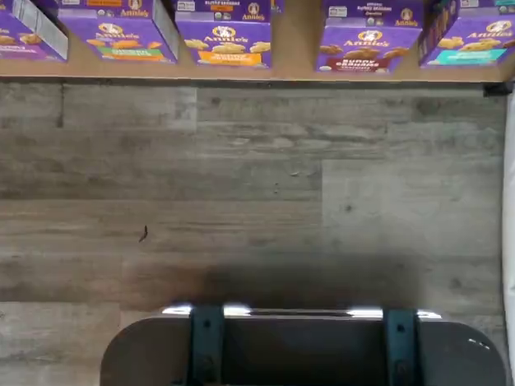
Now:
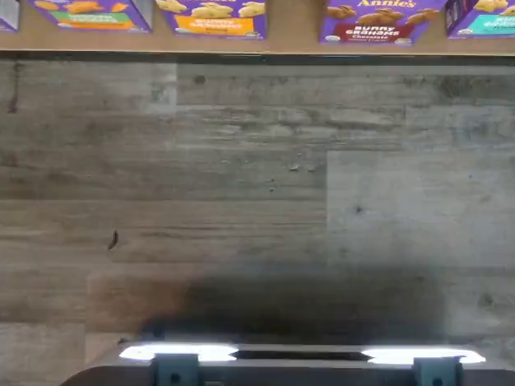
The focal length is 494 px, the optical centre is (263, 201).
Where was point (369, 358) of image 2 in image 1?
[351, 315]
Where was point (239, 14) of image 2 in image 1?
[250, 50]
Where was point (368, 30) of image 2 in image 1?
[354, 62]
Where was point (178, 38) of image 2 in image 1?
[199, 68]
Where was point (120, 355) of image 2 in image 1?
[163, 312]
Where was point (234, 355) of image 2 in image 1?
[249, 313]
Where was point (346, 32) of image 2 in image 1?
[336, 64]
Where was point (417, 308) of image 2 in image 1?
[397, 290]
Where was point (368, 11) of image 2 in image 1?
[352, 49]
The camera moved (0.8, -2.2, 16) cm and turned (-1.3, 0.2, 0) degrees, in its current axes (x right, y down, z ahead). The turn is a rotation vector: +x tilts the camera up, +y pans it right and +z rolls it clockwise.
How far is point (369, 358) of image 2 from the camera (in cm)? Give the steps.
Same point in image 1: (351, 315)
Lens distortion: small
Corrected for the turn = (351, 315) rotated by (1.3, -0.2, 0) degrees = (349, 303)
Parallax in y = 303 - 358 = -55 px
Pixels from centre = 303 - 201 = 102 px
Depth = (focal length * move down - pixels from centre * move ahead) / parallax = (494 * (-2.2) - 102 * 16) / (-55) = (-1086.8 - 1632) / (-55) = -2718.8 / (-55) = 49.4 cm
